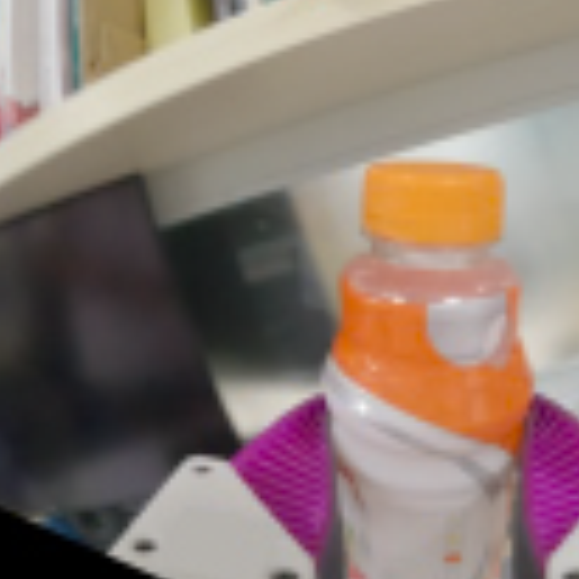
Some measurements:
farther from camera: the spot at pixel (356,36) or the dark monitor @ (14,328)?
the dark monitor @ (14,328)
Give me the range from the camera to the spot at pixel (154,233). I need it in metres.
0.439 metres
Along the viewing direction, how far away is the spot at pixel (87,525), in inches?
23.4 inches
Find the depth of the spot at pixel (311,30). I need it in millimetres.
187 millimetres
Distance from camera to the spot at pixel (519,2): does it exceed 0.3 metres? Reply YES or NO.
NO
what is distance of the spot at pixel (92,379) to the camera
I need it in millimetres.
464 millimetres
